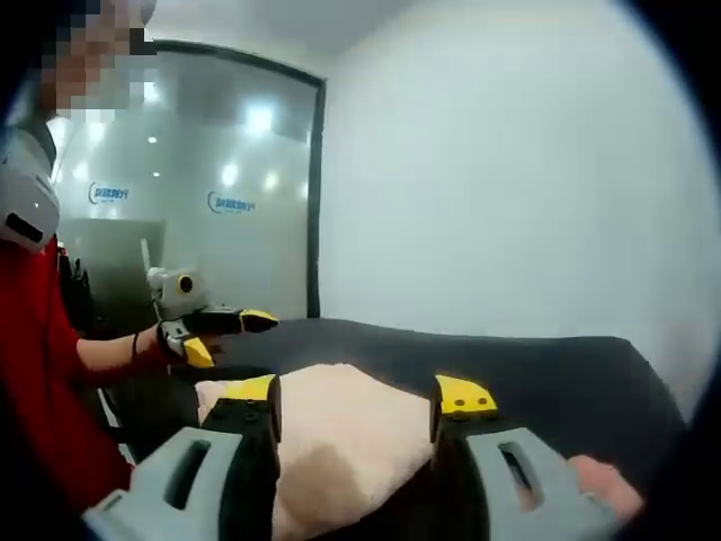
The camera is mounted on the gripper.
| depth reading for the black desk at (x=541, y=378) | 24.0 centimeters. |
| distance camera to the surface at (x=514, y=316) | 51.9 centimeters. |
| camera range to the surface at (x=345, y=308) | 106.9 centimeters. |
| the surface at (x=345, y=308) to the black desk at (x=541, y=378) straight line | 89.0 centimeters. |
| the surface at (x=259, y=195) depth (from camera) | 108.4 centimeters. |
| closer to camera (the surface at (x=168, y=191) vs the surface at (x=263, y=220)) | The surface at (x=168, y=191). |
